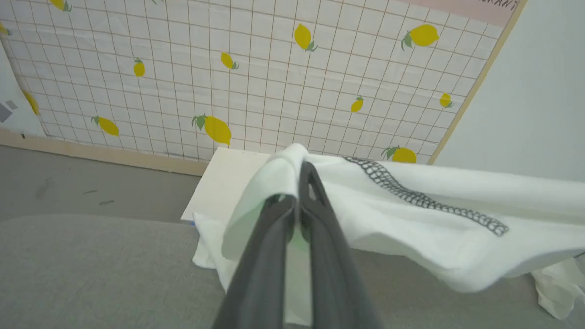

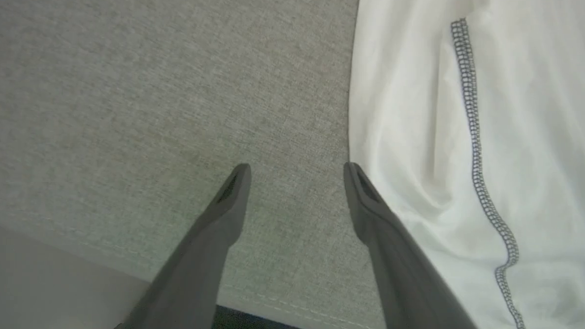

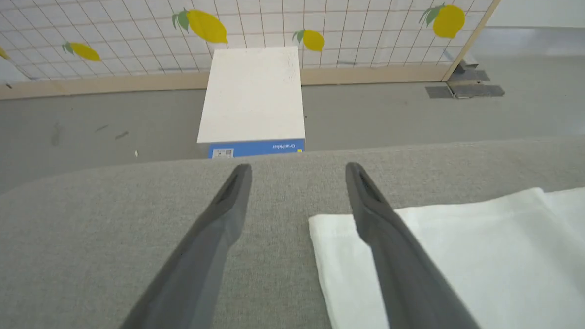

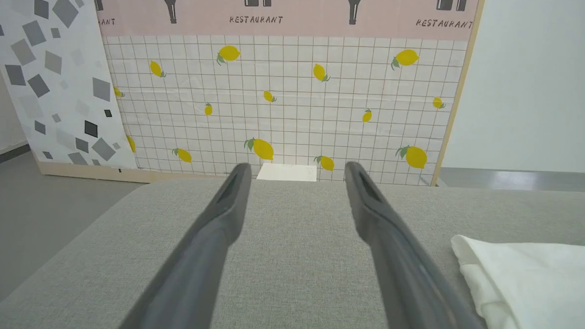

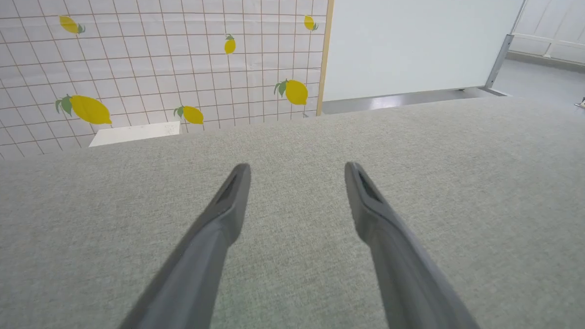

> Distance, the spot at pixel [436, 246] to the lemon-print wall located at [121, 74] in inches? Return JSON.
{"estimate_in": 30.1}
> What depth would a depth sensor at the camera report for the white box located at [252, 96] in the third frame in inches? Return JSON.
{"estimate_in": 21.7}
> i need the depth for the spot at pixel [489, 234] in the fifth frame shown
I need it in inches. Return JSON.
{"estimate_in": 6.4}
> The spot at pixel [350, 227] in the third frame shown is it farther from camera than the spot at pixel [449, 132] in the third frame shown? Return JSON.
{"estimate": false}
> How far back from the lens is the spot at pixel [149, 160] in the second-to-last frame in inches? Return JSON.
{"estimate_in": 41.9}
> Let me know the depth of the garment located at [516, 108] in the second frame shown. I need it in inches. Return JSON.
{"estimate_in": 6.5}
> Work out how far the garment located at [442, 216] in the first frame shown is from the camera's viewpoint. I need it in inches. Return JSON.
{"estimate_in": 6.2}
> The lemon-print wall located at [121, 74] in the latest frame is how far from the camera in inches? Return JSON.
{"estimate_in": 24.0}
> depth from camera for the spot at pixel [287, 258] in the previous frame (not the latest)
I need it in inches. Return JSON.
{"estimate_in": 11.2}
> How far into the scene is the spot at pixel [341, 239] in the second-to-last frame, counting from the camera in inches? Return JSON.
{"estimate_in": 12.3}
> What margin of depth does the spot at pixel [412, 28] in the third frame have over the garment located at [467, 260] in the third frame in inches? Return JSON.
{"estimate_in": 16.5}
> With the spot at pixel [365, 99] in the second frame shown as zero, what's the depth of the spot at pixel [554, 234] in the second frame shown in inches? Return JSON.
{"estimate_in": 1.2}
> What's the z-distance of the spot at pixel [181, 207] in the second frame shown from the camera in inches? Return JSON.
{"estimate_in": 5.0}
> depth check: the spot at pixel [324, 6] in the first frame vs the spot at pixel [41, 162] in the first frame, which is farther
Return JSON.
{"estimate": "spot at pixel [41, 162] in the first frame"}
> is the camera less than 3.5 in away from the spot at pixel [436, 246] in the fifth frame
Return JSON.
{"estimate": false}
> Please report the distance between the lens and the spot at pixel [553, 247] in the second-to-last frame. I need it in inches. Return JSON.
{"estimate_in": 11.4}
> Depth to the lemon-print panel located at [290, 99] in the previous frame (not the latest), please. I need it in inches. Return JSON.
{"estimate_in": 34.7}
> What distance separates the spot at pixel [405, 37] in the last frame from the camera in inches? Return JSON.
{"estimate_in": 41.6}
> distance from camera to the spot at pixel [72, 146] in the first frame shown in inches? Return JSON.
{"estimate_in": 31.1}
